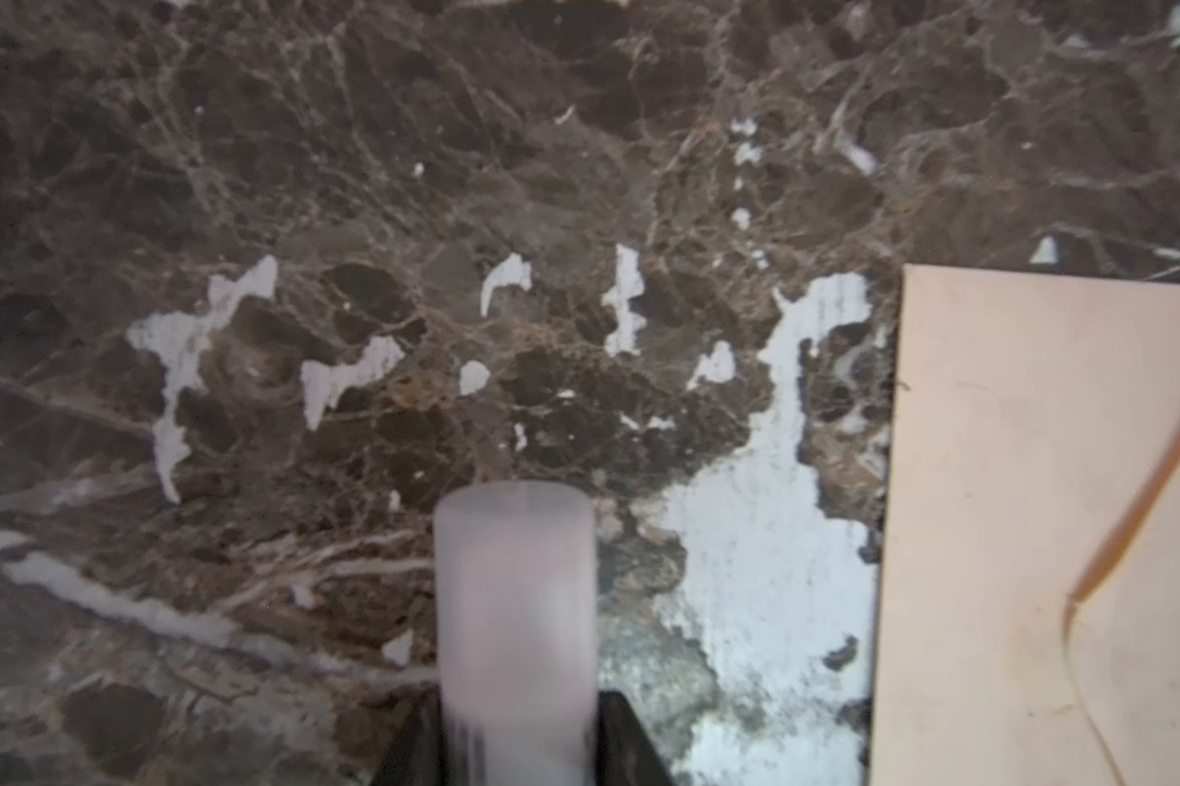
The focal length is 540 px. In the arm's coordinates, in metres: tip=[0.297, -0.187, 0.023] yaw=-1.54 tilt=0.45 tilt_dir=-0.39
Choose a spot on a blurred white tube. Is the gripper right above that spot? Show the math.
Blurred white tube: pixel (514, 583)
Spot straight below the gripper: (512, 725)
Error right in the picture ~ -0.001 m
Error up in the picture ~ 0.028 m
Picture right, in the arm's axes = (cos(yaw), sin(yaw)) = (cos(-1.54), sin(-1.54)) = (0.031, -1.000)
Picture up, in the arm's axes = (-sin(yaw), cos(yaw)) = (1.000, 0.031)
Move = error right * picture right + error up * picture up = -0.001 * (0.031, -1.000) + 0.028 * (1.000, 0.031) = (0.028, 0.002) m
Goal = tip + move = (0.297, -0.187) + (0.028, 0.002) = (0.325, -0.185) m
Distance to move = sqrt(0.028**2 + 0.002**2) = 0.028 m
Lined up (within 0.02 m)? 0.028 >= 0.02, so no
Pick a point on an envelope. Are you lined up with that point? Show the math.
Envelope: pixel (1003, 516)
Spot straight below the gripper: (512, 725)
Error right in the picture ~ 0.121 m
Error up in the picture ~ 0.025 m
Picture right, in the arm's axes = (cos(yaw), sin(yaw)) = (cos(-1.54), sin(-1.54)) = (0.031, -1.000)
Picture up, in the arm's axes = (-sin(yaw), cos(yaw)) = (1.000, 0.031)
Move = error right * picture right + error up * picture up = 0.121 * (0.031, -1.000) + 0.025 * (1.000, 0.031) = (0.029, -0.120) m
Goal = tip + move = (0.297, -0.187) + (0.029, -0.120) = (0.326, -0.307) m
Distance to move = sqrt(0.029**2 + (-0.120)**2) = 0.123 m
Lined up (within 0.02 m)? 0.123 >= 0.02, so no
